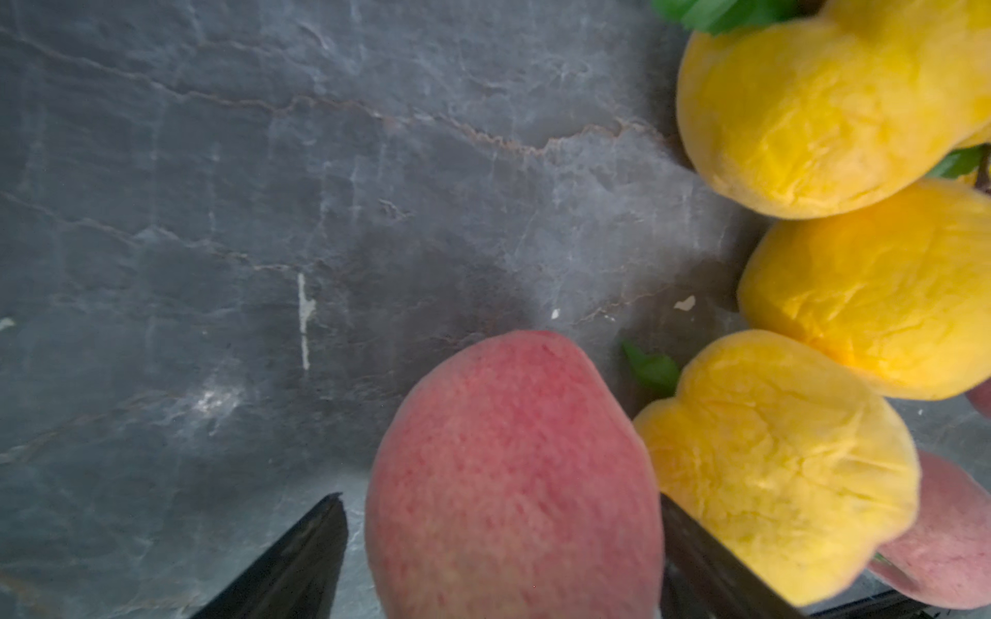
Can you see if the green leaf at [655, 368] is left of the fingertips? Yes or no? No
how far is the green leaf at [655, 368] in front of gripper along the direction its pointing 0.048 m
